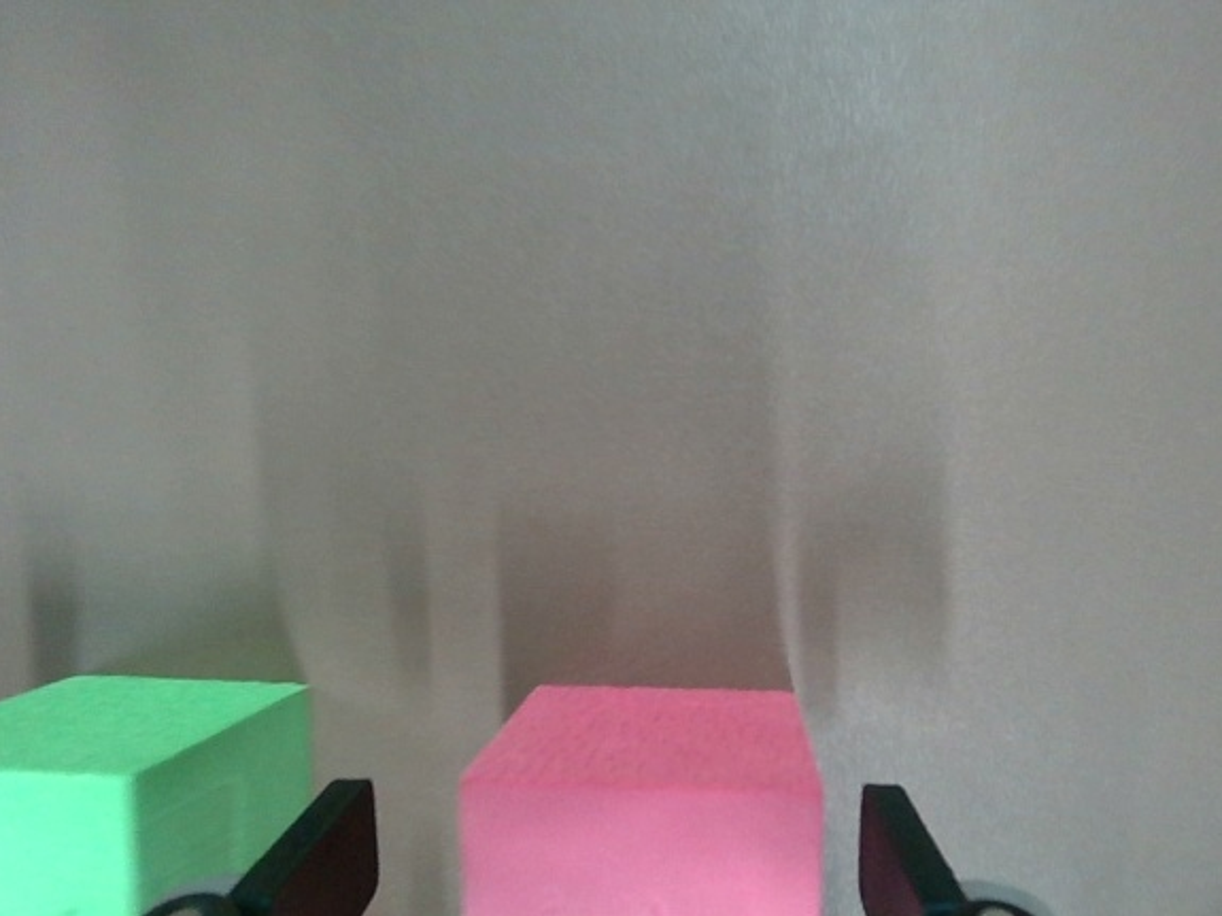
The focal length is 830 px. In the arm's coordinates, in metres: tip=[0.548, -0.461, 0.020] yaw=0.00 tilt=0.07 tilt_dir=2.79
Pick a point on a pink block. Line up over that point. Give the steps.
Pink block: pixel (636, 853)
Where the gripper would land: (617, 830)
Gap right in the image ≈ 0.008 m
Gap up in the image ≈ 0.014 m (measured parallel to the ground, though from here the point appears below the landing spot)
Image right, in the arm's axes = (cos(yaw), sin(yaw)) = (cos(0.00), sin(0.00)) = (1.000, 0.000)
Image up, in the arm's axes = (-sin(yaw), cos(yaw)) = (0.000, 1.000)
Move = gap right × image right + gap up × image up = 0.008 × (1.000, 0.000) + 0.014 × (0.000, 1.000) = (0.008, 0.014) m
Goal = tip + move = (0.548, -0.461) + (0.008, 0.014) = (0.556, -0.447) m
Distance to move = √(0.008² + 0.014²) = 0.016 m
Lined up before the move (within 0.02 m)? 0.016 < 0.02, so yes
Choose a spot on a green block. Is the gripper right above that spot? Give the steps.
Green block: pixel (139, 798)
Where the gripper would land: (617, 830)
Gap right in the image ≈ -0.080 m
Gap up in the image ≈ 0.017 m
Image right, in the arm's axes = (cos(yaw), sin(yaw)) = (cos(0.00), sin(0.00)) = (1.000, 0.000)
Image up, in the arm's axes = (-sin(yaw), cos(yaw)) = (0.000, 1.000)
Move = gap right × image right + gap up × image up = -0.080 × (1.000, 0.000) + 0.017 × (0.000, 1.000) = (-0.080, 0.017) m
Goal = tip + move = (0.548, -0.461) + (-0.080, 0.017) = (0.468, -0.444) m
Distance to move = √((-0.080)² + 0.017²) = 0.082 m
Lined up (within 0.02 m)? 0.082 ≥ 0.02, so no
